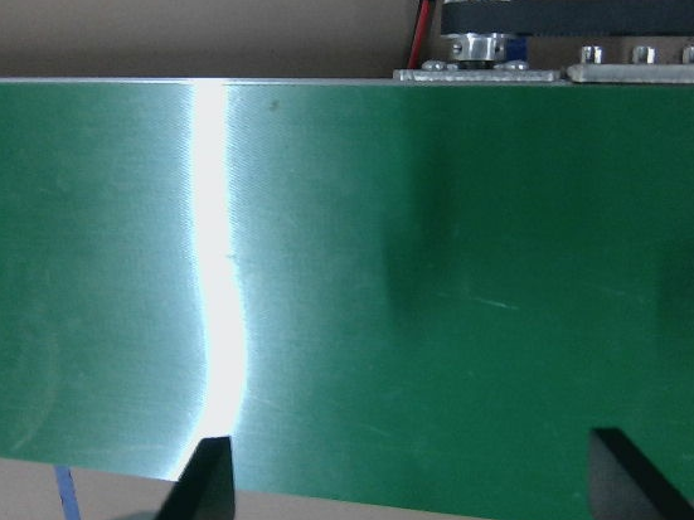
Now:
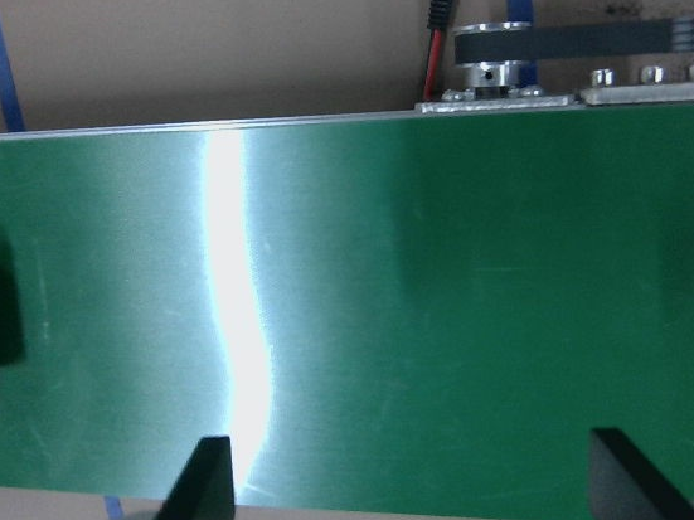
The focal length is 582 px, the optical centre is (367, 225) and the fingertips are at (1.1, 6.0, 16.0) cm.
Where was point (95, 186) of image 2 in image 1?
[78, 142]
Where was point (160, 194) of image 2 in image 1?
[147, 153]
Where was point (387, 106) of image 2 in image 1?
[369, 74]
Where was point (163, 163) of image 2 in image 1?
[150, 118]
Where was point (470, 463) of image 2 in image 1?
[455, 461]
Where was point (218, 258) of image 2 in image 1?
[203, 230]
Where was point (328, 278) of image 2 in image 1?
[311, 261]
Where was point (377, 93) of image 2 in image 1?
[359, 62]
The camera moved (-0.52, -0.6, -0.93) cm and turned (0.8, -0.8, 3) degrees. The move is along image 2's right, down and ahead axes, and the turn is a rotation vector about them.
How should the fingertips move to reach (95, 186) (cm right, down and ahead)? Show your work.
In image 1: (78, 142)
Lens distortion: small
With the camera's turn undone = (78, 142) rotated by (-0.8, 0.8, -3) degrees = (85, 166)
Disparity in y = 166 − 186 = -20 px
Pixels from centre = 166 − 225 = -59 px
Depth = (focal length × move down − pixels from centre × move ahead) ÷ disparity = (582 × (-0.6) − (-59) × (-0.93)) ÷ (-20) = (-349.2 − 54.87) ÷ (-20) = -404.07 ÷ (-20) = 20.2 cm
Right of the camera = (x − centre x) × depth ÷ focal length = (95 − 367) × 20.2 ÷ 582 = -9.4 cm
Down from the camera = (y − centre y) × depth ÷ focal length = (186 − 225) × 20.2 ÷ 582 = -1.4 cm
Offset = (right, down, depth) − fingertips = (-9.4, -1.4, 20.2) − (1.1, 6.0, 16.0) = (-10.5, -7.4, 4.2) cm
Between the fingers? no
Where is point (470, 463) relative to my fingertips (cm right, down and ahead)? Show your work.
In image 1: (455, 461)
Lens distortion: small
With the camera's turn undone = (455, 461) rotated by (-0.8, 0.8, -3) degrees = (476, 466)
Disparity in x = 476 − 470 = 6 px, too small to triangulate
Depth by eye ≈ 21.1 cm
Right of the camera = (x − centre x) × depth ÷ focal length = (470 − 367) × 21.1 ÷ 582 = 3.7 cm
Down from the camera = (y − centre y) × depth ÷ focal length = (463 − 225) × 21.1 ÷ 582 = 8.6 cm
Offset = (right, down, depth) − fingertips = (3.7, 8.6, 21.1) − (1.1, 6.0, 16.0) = (2.6, 2.6, 5.1) cm
Between the fingers? no
